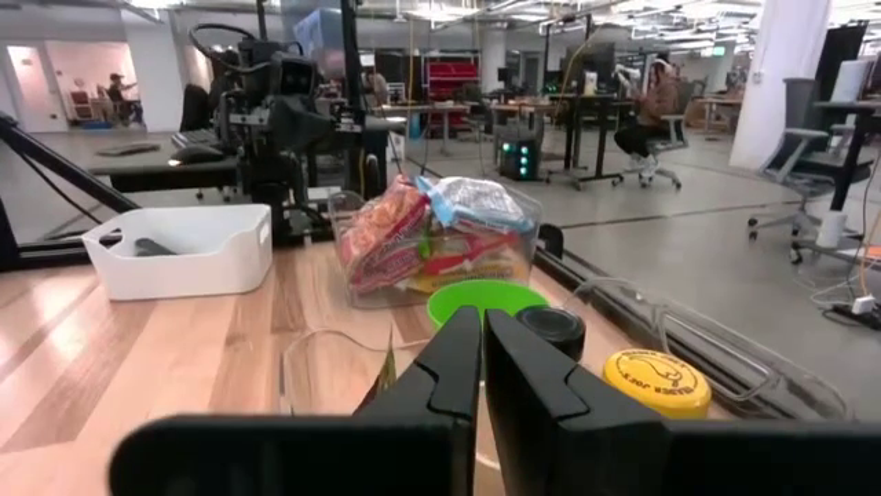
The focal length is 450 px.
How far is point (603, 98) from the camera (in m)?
4.489
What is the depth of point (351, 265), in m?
0.503
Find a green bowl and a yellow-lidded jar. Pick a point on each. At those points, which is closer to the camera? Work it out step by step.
Green bowl: pixel (485, 294), depth ~ 47.7 cm
Yellow-lidded jar: pixel (647, 374), depth ~ 21.7 cm
Compare the depths: 21.7 < 47.7
Answer: yellow-lidded jar
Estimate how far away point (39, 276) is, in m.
0.610
